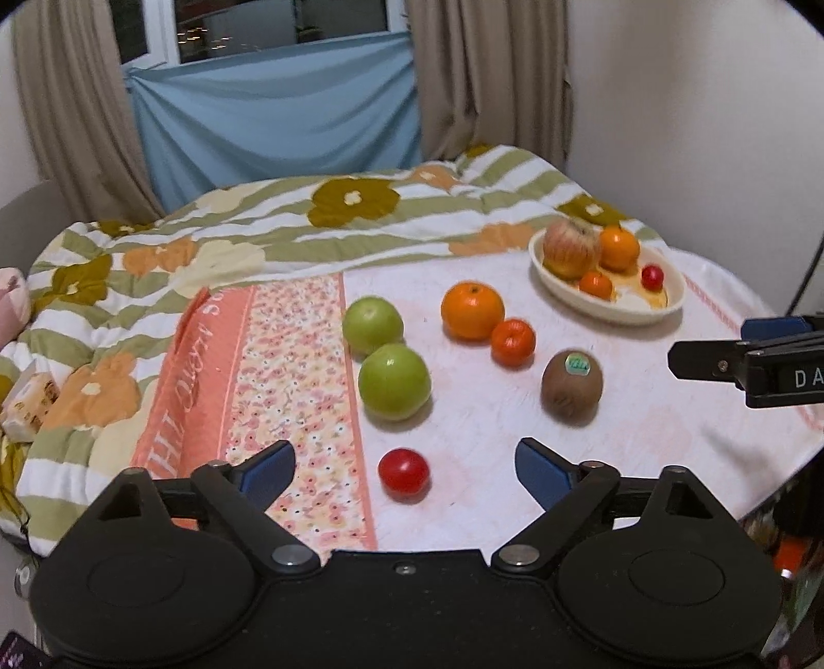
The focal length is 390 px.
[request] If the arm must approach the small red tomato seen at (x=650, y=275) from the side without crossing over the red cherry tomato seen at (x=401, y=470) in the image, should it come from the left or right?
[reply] right
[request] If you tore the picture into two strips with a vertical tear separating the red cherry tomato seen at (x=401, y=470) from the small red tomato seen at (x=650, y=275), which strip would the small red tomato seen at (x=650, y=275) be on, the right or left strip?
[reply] right
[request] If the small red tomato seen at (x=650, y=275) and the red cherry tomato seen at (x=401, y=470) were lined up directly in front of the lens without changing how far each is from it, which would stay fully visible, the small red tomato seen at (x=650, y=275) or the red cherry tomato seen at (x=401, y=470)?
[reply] the red cherry tomato
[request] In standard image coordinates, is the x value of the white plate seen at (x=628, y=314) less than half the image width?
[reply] no
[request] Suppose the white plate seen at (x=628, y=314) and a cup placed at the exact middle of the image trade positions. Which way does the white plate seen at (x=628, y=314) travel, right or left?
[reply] left
